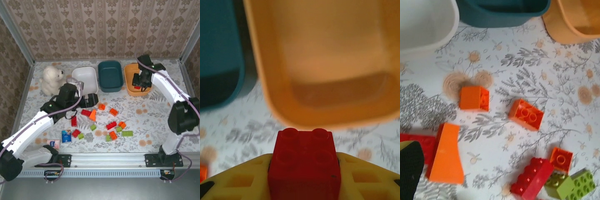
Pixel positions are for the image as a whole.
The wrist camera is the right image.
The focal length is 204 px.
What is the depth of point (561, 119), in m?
0.369
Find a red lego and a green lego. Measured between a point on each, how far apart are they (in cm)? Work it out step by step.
Red lego: pixel (530, 179), depth ≈ 27.5 cm
Green lego: pixel (577, 184), depth ≈ 33.5 cm
Gap across the image ≈ 9.2 cm
Depth gap = 33.5 - 27.5 = 6.0 cm
Straight-line distance = sqrt(gap across the image^2 + depth gap^2) = sqrt(9.2^2 + 6.0^2) = 11.0 cm
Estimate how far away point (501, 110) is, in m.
0.313
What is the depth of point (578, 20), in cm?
47.2
